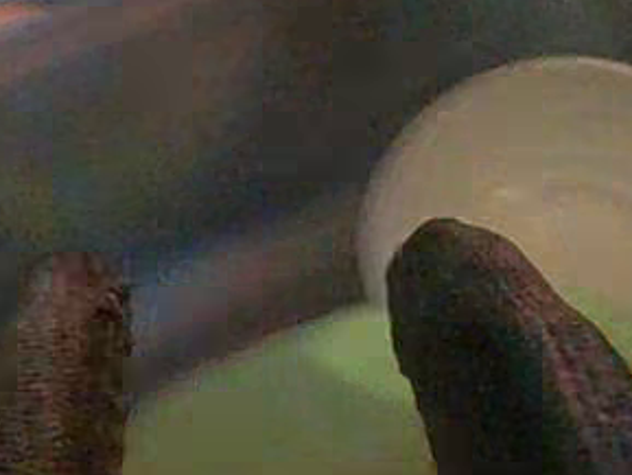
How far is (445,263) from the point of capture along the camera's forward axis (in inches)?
3.77

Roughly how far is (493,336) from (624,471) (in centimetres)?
1.8

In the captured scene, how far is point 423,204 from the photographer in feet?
1.50

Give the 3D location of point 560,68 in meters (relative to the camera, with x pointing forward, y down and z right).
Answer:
(0.437, -0.080, 0.114)

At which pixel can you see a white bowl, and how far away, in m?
[563, 202], 0.449 m

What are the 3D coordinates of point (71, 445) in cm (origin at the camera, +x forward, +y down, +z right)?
(6.8, 1.6, -1.9)

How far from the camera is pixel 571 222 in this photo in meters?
0.45

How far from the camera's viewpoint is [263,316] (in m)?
0.46

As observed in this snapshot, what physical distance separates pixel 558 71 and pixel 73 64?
0.23 metres

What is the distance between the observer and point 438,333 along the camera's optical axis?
0.298 ft

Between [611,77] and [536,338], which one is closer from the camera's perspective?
[536,338]

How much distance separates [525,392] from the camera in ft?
0.24

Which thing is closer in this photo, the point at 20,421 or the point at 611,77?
the point at 20,421

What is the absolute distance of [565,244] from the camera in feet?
1.45

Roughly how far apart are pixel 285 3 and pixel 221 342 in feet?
0.62

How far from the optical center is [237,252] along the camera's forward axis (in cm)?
50.0
